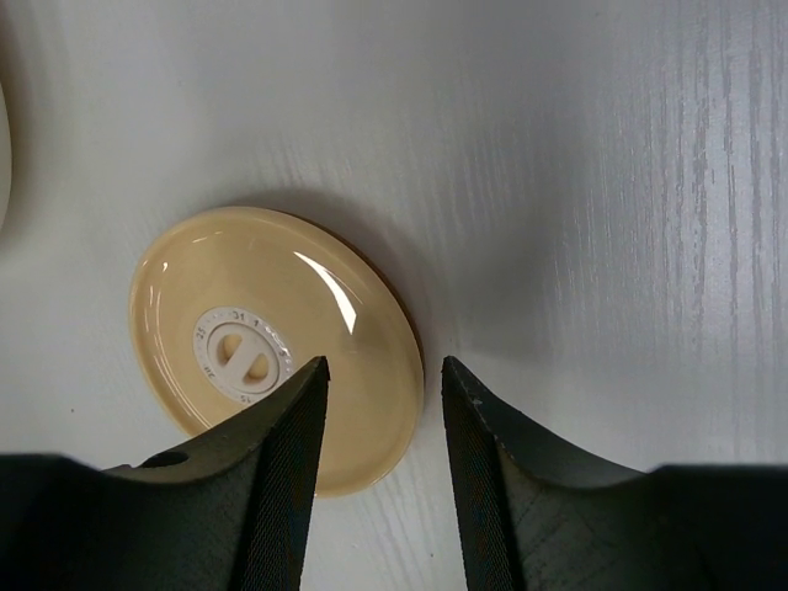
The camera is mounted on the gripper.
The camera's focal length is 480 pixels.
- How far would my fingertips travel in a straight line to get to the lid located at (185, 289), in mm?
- 78mm
